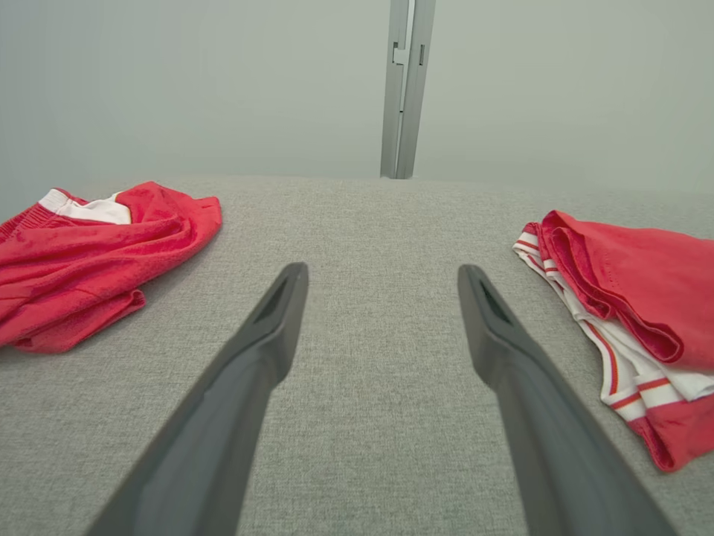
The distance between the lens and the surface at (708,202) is 46.4 centimeters.
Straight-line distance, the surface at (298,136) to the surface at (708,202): 69.0 centimeters.
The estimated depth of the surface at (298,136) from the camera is 74.1 centimeters.
